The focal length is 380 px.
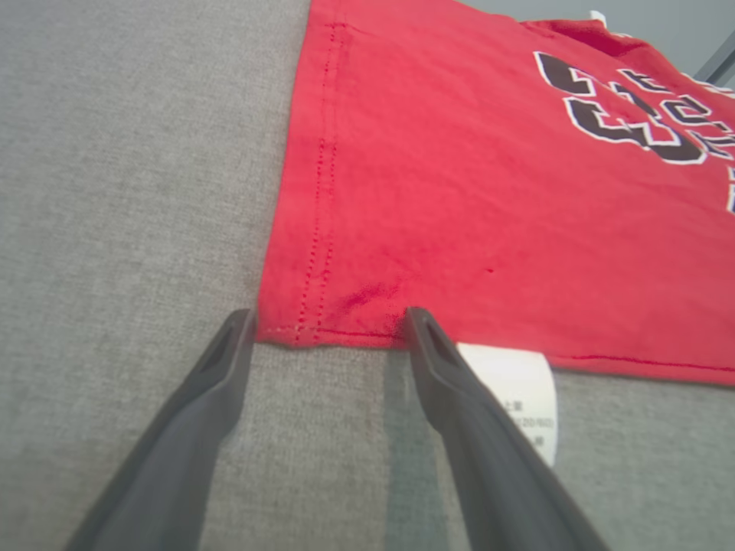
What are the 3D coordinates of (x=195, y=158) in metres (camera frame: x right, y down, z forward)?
(-0.059, -0.040, 0.124)

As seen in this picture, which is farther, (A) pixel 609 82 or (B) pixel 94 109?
(A) pixel 609 82

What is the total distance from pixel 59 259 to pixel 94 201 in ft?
0.07

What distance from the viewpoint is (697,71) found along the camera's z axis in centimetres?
64.9

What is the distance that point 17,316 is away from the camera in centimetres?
8.6

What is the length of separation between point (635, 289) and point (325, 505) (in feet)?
0.41

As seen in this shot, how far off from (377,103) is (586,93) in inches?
5.30

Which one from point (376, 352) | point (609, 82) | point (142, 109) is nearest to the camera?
point (376, 352)

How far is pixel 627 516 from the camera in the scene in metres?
0.10

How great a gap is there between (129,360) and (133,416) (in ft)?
0.04

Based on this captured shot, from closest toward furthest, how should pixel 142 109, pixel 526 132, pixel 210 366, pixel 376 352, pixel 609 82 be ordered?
pixel 210 366
pixel 376 352
pixel 142 109
pixel 526 132
pixel 609 82

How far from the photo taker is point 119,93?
0.13 metres

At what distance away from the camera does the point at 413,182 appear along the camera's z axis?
0.14m

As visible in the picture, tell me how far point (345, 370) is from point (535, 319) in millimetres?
63

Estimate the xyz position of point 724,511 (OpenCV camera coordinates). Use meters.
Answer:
(0.103, 0.068, 0.113)

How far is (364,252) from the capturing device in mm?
118

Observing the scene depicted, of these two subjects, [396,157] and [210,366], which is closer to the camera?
[210,366]

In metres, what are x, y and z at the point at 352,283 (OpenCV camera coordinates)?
(-0.005, 0.002, 0.111)

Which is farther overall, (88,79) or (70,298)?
(88,79)

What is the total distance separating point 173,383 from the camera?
89mm

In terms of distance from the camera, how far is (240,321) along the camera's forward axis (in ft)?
0.29

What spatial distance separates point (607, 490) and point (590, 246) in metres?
0.08

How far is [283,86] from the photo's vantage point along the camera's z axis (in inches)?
6.32
